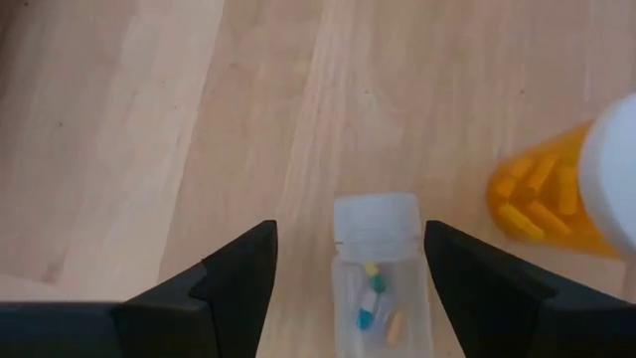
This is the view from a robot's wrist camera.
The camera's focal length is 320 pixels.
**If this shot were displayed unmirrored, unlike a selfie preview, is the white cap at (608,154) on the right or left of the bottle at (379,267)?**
right

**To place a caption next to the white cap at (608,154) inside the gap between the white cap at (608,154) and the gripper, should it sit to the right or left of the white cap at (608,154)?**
left

